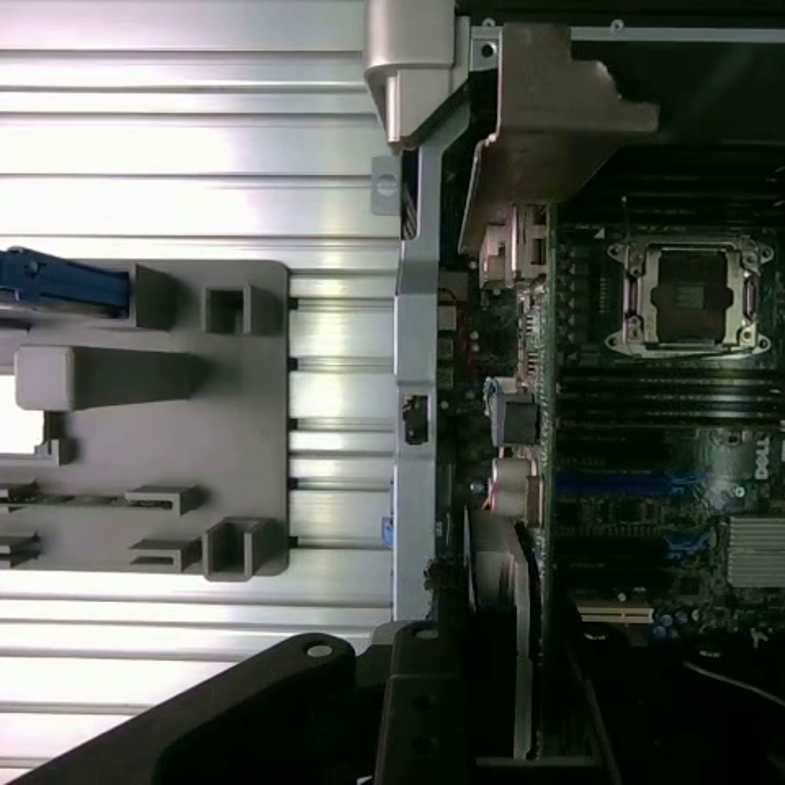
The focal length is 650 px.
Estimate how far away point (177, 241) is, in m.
0.423
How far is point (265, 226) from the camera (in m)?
0.420
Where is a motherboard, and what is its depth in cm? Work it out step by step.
Location: (699, 350)
Opposite edges: (695, 169), (695, 635)
Apparent size = 635 - 169 = 466 px
Physical size ~ 29.3 cm
Depth = focal length * physical size / apparent size = 650 * 29.3 / 466 = 40.9 cm
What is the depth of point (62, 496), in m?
0.420
